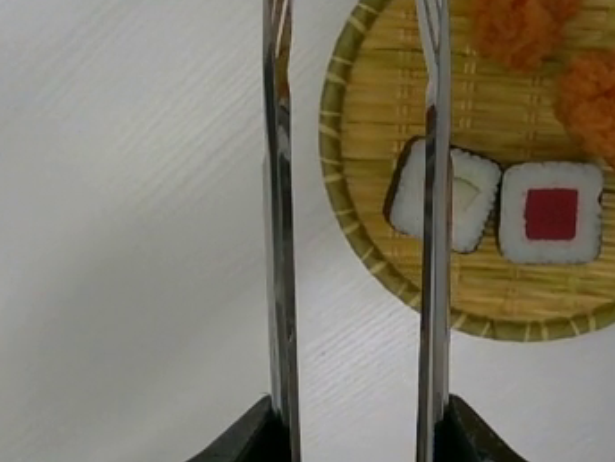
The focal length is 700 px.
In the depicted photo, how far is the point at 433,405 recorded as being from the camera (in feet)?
1.064

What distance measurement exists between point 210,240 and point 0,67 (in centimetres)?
12.0

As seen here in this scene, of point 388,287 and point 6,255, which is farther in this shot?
point 6,255

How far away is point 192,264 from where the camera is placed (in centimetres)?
34.2

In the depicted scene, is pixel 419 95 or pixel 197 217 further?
pixel 197 217

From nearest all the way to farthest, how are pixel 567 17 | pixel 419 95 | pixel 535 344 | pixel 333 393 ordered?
pixel 567 17 < pixel 419 95 < pixel 535 344 < pixel 333 393

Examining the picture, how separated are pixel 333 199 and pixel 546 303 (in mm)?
105

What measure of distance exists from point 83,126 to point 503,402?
9.31 inches

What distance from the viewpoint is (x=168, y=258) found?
0.343 meters

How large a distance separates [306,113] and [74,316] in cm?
15.4

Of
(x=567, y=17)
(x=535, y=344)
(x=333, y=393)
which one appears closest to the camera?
(x=567, y=17)

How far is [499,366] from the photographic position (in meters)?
0.327

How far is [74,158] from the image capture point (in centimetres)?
34.0

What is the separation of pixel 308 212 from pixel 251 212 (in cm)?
2.7

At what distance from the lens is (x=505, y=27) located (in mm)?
260

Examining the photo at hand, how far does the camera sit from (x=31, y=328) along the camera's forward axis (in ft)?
1.188

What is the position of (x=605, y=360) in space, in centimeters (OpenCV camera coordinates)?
(14.2, 6.1, 31.9)

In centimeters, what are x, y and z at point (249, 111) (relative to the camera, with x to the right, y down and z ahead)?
(-2.5, -5.2, 32.3)

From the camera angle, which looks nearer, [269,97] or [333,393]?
[269,97]

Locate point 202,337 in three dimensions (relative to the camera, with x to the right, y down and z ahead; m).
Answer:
(-0.051, 0.053, 0.349)

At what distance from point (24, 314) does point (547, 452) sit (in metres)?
0.272

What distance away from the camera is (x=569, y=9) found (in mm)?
267

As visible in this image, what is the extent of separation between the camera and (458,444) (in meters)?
0.114
